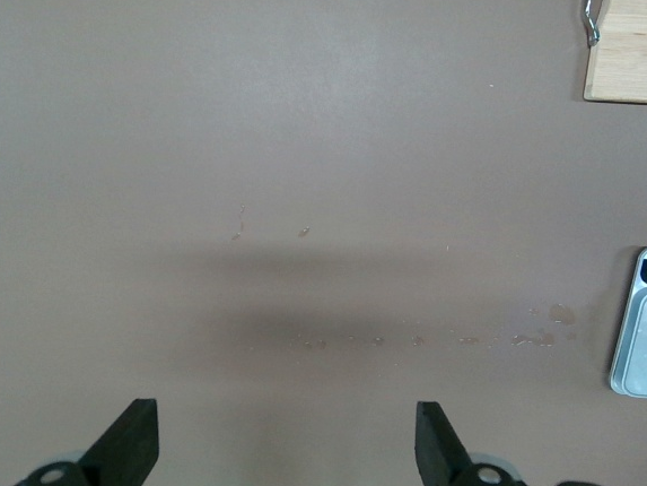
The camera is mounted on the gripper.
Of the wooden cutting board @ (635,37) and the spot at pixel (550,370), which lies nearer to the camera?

The wooden cutting board @ (635,37).

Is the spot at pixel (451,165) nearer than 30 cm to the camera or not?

No.

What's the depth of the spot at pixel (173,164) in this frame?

Approx. 53.2 cm.

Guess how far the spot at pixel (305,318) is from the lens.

Approx. 57.5 cm.

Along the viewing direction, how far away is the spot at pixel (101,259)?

Approx. 55.4 cm.

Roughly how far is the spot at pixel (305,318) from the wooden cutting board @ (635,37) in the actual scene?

Approx. 51.2 cm.

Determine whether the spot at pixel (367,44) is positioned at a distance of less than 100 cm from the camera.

Yes.

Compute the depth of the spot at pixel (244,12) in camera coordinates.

Approx. 50.0 cm.

